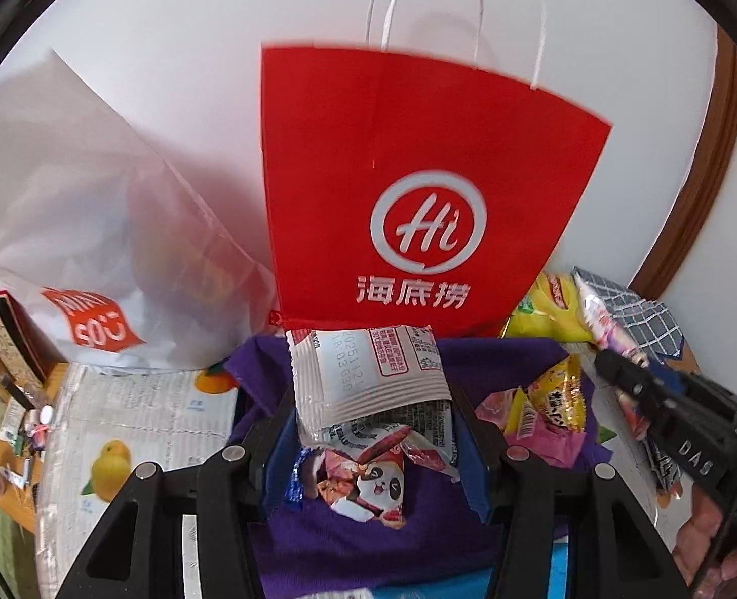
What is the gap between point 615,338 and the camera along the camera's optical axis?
0.308 m

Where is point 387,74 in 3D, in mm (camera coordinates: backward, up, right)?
(-135, 122, 10)

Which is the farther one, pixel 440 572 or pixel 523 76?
pixel 523 76

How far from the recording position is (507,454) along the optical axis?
0.069 m

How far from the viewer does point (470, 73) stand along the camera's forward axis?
134 mm

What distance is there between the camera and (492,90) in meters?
0.140

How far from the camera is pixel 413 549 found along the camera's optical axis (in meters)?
0.178

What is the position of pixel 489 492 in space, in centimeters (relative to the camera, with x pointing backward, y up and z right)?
(-6.1, -4.7, 3.0)

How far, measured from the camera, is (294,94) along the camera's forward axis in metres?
0.139

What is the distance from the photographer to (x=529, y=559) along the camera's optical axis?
3.7cm

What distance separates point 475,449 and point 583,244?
1.555ft

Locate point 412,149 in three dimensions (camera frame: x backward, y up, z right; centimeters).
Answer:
(-17.0, 9.0, 2.6)

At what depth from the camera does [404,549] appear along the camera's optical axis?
0.178 metres

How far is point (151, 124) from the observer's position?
0.218 m

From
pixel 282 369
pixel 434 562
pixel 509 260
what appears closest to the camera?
pixel 434 562

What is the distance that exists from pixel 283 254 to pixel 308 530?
0.210m

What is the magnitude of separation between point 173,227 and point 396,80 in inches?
6.98

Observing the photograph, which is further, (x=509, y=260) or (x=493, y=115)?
(x=509, y=260)

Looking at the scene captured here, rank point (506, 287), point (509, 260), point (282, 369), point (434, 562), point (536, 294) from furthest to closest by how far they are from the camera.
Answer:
point (536, 294), point (282, 369), point (506, 287), point (509, 260), point (434, 562)

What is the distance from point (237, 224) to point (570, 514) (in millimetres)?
355

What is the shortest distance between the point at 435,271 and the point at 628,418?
0.316 metres

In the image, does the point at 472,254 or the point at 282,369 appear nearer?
the point at 472,254
